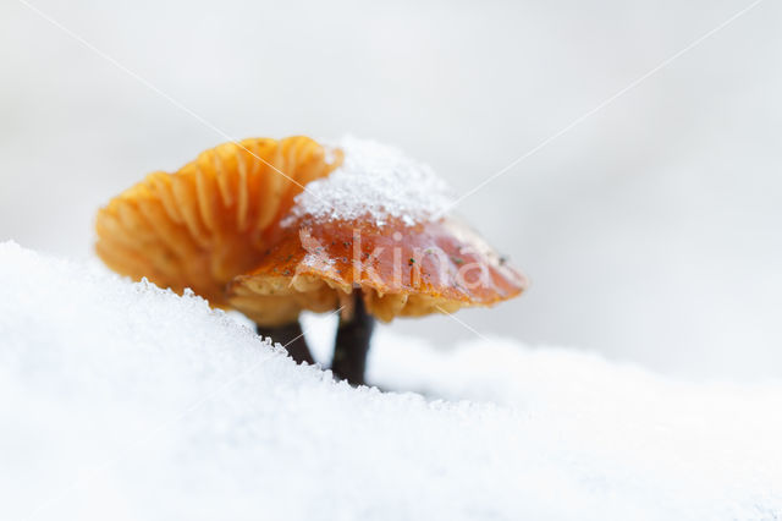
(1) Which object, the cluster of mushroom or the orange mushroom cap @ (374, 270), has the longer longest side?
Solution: the cluster of mushroom
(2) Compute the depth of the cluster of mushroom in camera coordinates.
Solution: 10.1 cm
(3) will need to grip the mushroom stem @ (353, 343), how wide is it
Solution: 0.5 cm
